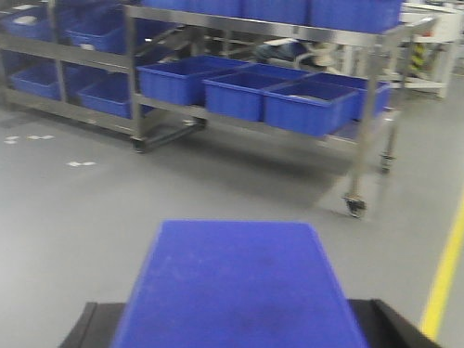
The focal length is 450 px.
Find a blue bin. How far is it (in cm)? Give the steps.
Location: (313, 109)
Edge pixels: (266, 101), (352, 115)
Size in pixels = √((352 − 266)² + (115 − 101)²) = 87 px
Physical size ≈ 42.3 cm
Distance = focal length × physical size / size in pixels = 450 × 42.3 / 87 = 218.8 cm
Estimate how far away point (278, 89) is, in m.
2.385
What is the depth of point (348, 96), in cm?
216.4
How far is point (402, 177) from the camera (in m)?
2.626
